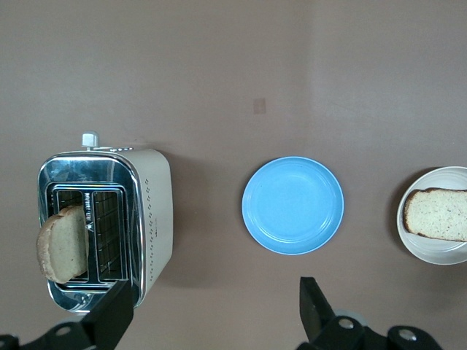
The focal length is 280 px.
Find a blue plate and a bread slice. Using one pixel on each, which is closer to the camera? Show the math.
Blue plate: at (292, 203), depth ≈ 56.9 cm
Bread slice: at (62, 240), depth ≈ 39.1 cm
Depths: 39.1 < 56.9
Closer: bread slice
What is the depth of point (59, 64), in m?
0.554
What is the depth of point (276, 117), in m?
0.552
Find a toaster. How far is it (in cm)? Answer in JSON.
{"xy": [120, 185], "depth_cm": 39.8}
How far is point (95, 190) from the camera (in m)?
0.399
